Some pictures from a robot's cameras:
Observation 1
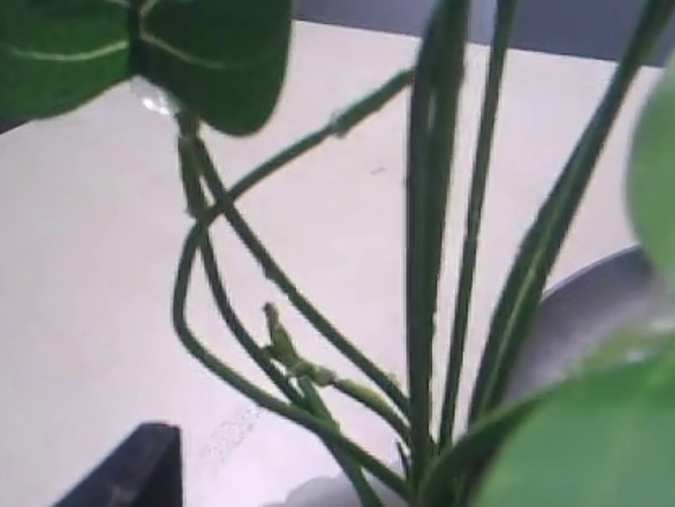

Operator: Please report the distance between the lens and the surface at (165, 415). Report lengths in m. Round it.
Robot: The z-distance from the camera to the surface at (165, 415) is 0.36m.
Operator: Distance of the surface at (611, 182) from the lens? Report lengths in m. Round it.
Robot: The estimated depth of the surface at (611, 182) from the camera is 0.44m.
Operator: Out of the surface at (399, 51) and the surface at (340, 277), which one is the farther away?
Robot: When the surface at (399, 51) and the surface at (340, 277) are compared by camera distance, the farther is the surface at (399, 51).
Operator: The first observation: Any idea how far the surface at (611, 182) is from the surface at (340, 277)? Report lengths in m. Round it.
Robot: The Euclidean distance from the surface at (611, 182) to the surface at (340, 277) measures 0.16m.
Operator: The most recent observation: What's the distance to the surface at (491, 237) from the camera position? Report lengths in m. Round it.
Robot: From the look of it, the surface at (491, 237) is 0.42m from the camera.
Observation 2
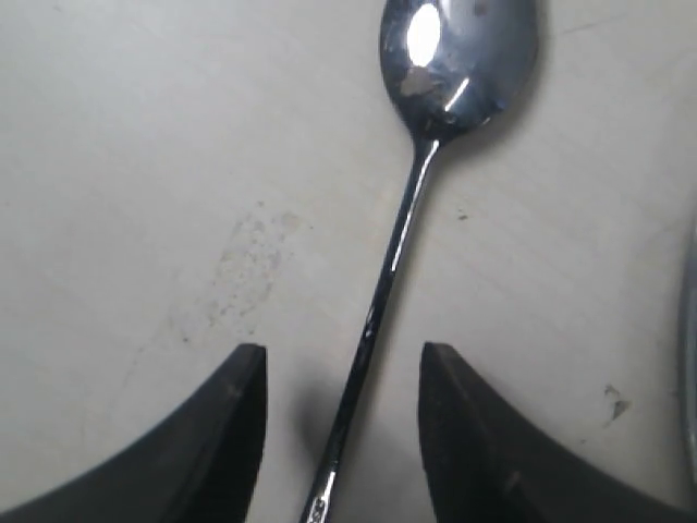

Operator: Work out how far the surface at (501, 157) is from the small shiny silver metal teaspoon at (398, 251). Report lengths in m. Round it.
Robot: Taking depth into account, the surface at (501, 157) and the small shiny silver metal teaspoon at (398, 251) are 0.04m apart.
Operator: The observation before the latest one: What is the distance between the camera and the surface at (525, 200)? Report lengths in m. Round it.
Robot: The surface at (525, 200) sits 0.45m from the camera.
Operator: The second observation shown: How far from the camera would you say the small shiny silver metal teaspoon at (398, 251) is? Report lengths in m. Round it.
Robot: The small shiny silver metal teaspoon at (398, 251) is at a depth of 0.14m.
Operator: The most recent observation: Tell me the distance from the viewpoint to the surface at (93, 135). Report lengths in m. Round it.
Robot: The distance between the lens and the surface at (93, 135) is 0.14m.
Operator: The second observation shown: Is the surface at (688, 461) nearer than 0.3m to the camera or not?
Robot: Yes
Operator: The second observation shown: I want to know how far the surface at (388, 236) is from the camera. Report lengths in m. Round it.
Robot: The scene depth at the surface at (388, 236) is 0.14m.
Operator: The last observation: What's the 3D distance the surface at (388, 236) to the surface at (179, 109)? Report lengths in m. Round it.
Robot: As the crow flies, the surface at (388, 236) to the surface at (179, 109) is 0.06m.
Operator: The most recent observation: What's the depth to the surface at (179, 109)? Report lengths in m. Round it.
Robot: From the look of it, the surface at (179, 109) is 0.14m from the camera.
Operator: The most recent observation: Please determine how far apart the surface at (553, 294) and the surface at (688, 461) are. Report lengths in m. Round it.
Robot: A straight line from the surface at (553, 294) to the surface at (688, 461) would be 0.05m long.
